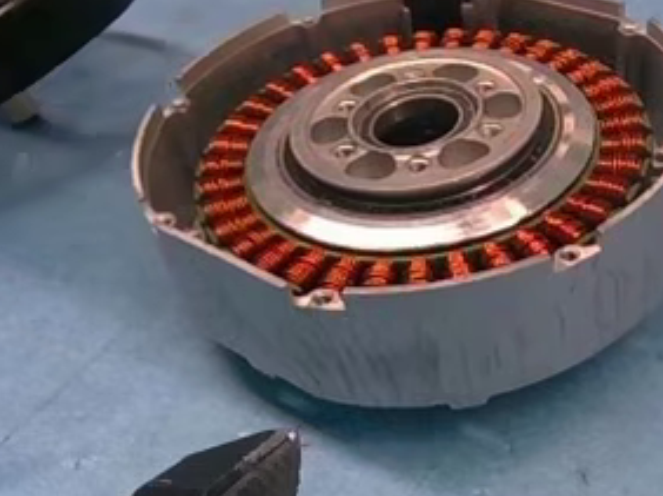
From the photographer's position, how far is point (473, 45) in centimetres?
18.6

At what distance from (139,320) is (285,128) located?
0.154 ft

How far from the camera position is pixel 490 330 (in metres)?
0.132

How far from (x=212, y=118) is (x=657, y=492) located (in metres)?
0.107

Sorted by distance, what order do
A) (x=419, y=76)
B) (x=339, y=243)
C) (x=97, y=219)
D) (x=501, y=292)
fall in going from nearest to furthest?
(x=501, y=292) → (x=339, y=243) → (x=419, y=76) → (x=97, y=219)

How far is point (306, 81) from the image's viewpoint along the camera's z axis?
0.623 ft

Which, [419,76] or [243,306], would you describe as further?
[419,76]

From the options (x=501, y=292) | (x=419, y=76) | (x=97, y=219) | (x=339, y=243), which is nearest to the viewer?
(x=501, y=292)

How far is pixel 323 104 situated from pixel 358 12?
3.3 cm

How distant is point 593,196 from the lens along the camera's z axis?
148 mm

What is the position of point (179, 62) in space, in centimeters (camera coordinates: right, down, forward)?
(-3.9, -4.8, 26.0)

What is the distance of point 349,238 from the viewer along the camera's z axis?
14.9 cm

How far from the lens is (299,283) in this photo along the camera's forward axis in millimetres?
146

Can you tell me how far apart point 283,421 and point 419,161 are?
50mm

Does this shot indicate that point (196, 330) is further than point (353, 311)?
Yes

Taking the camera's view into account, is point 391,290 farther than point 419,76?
No

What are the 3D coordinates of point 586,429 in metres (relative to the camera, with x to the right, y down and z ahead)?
(0.042, 0.029, 0.147)

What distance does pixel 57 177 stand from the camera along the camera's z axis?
22.8 cm

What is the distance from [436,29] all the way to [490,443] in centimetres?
9.1

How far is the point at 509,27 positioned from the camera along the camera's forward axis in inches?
7.66

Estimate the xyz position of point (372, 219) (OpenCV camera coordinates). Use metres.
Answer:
(0.007, -0.004, 0.150)

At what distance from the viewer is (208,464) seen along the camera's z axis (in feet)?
0.297

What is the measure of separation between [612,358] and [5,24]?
0.142 metres
